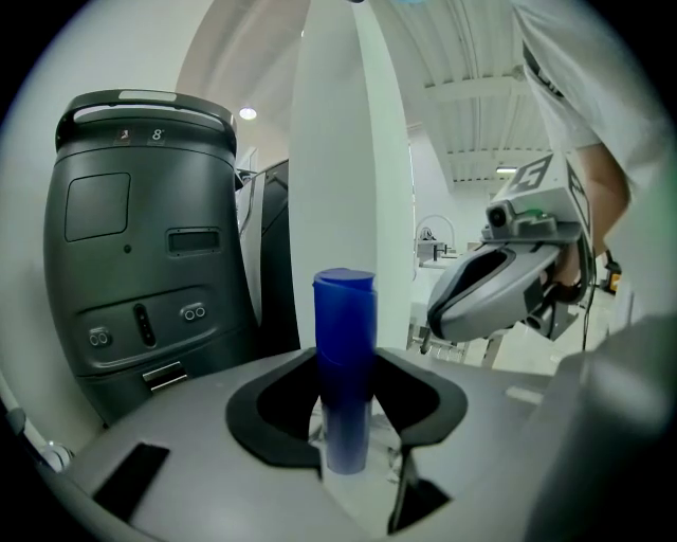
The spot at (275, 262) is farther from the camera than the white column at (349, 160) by 15 inches.
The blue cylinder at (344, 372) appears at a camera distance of 4 inches.
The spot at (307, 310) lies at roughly 15 inches from the camera.
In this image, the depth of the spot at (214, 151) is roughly 11 inches.
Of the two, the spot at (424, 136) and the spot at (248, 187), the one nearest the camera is the spot at (248, 187).
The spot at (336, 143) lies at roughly 10 inches from the camera.
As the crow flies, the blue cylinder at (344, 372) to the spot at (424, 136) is 255 inches.
